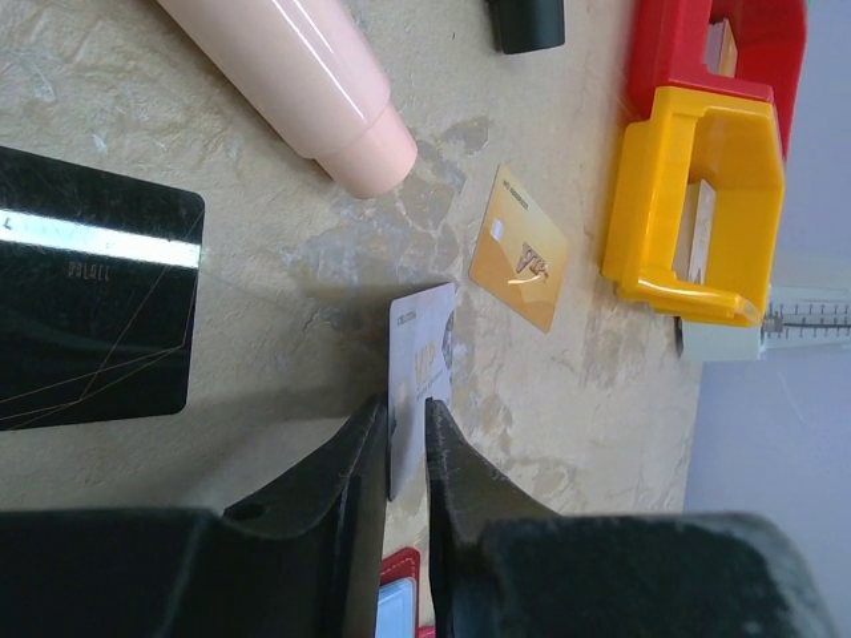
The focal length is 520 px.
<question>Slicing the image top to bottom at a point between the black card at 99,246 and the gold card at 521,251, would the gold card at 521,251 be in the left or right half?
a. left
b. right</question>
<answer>b.</answer>
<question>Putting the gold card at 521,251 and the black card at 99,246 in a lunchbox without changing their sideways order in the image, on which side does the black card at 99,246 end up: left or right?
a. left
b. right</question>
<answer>a.</answer>
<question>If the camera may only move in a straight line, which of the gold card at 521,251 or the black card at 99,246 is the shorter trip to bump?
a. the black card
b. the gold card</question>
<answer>a.</answer>
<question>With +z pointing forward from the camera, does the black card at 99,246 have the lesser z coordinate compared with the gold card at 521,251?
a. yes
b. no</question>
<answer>a.</answer>
